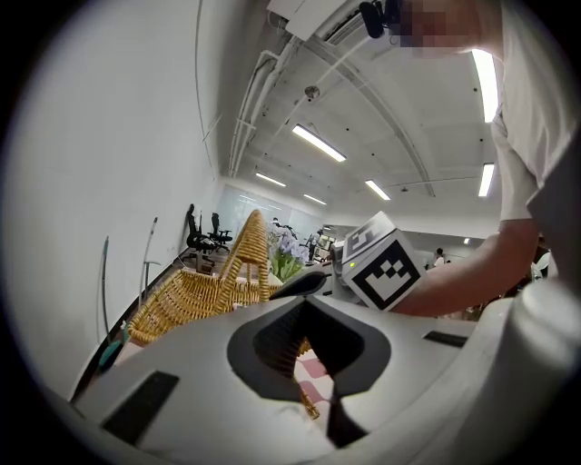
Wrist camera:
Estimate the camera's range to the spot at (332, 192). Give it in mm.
About 6020 mm.

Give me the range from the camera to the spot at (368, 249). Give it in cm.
About 11.3 cm.

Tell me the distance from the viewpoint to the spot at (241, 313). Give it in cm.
About 7.0 cm.

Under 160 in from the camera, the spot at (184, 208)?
Yes.

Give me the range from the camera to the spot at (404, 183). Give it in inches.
About 142.2 in.

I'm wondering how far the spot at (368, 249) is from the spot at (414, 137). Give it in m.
About 3.329 m.

